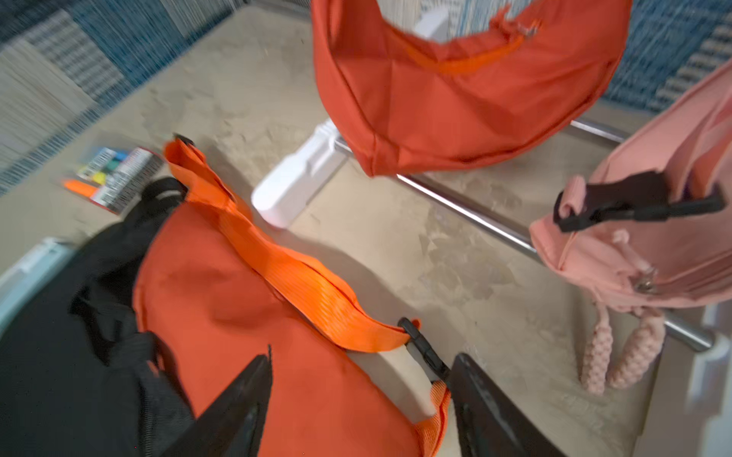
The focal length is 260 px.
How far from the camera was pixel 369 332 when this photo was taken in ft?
0.715

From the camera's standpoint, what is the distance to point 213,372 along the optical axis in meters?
0.200

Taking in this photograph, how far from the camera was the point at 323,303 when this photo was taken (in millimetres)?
236

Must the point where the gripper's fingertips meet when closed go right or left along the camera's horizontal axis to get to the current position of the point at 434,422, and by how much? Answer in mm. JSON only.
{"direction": "right", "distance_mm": 57}

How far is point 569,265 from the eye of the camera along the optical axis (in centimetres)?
18.3

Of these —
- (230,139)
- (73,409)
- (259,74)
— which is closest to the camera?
(73,409)

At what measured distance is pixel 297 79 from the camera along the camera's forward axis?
429mm

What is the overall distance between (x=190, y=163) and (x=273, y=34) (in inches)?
13.03

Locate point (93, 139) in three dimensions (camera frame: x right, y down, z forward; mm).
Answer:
(-432, -129, 413)

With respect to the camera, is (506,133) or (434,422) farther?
(506,133)

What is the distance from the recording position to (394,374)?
229 millimetres

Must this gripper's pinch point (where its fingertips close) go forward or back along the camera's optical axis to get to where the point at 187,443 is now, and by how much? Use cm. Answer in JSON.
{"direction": "back", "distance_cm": 3.7}

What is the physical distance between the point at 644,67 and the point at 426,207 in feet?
1.088

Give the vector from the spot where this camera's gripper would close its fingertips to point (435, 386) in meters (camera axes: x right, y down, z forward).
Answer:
(0.061, 0.076, 0.121)

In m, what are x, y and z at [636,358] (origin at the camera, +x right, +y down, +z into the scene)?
(0.208, 0.093, 0.193)

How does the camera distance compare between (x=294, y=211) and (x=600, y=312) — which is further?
(x=294, y=211)

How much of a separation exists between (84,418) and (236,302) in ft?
0.556

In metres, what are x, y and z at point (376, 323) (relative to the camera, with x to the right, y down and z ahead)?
(0.013, 0.076, 0.215)

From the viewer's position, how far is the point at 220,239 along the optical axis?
0.258m

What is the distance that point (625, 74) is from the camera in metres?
0.339

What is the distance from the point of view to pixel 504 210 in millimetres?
290

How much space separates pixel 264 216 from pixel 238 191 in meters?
0.085

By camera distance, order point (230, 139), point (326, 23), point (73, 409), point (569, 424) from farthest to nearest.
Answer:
point (230, 139), point (73, 409), point (569, 424), point (326, 23)

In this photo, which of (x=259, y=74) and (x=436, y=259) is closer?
(x=436, y=259)

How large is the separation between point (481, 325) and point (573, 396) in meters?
0.081

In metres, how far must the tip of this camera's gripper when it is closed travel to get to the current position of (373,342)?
0.133

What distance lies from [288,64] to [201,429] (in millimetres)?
503
